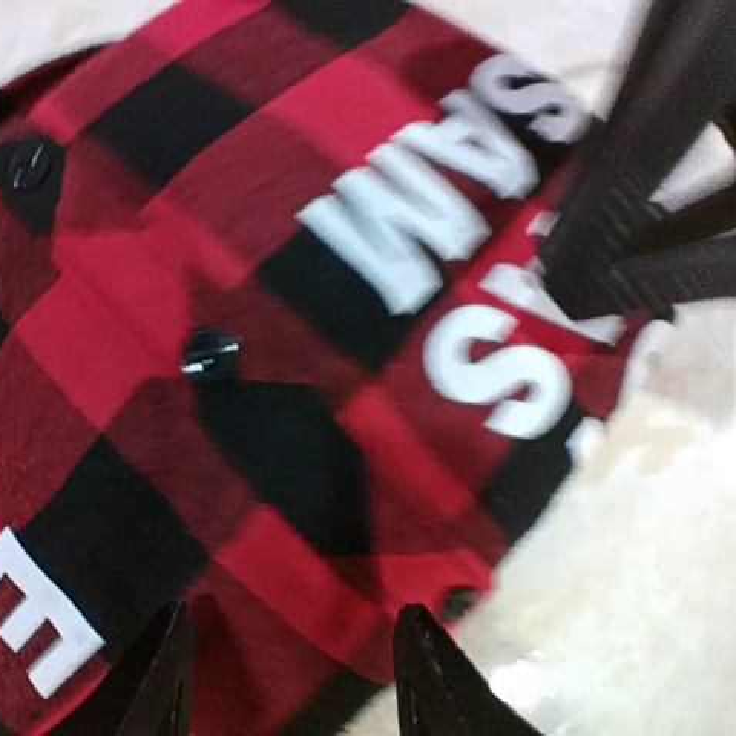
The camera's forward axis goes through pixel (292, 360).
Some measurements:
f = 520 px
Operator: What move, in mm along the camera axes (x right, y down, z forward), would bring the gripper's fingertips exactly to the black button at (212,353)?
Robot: [-18, -54, 19]
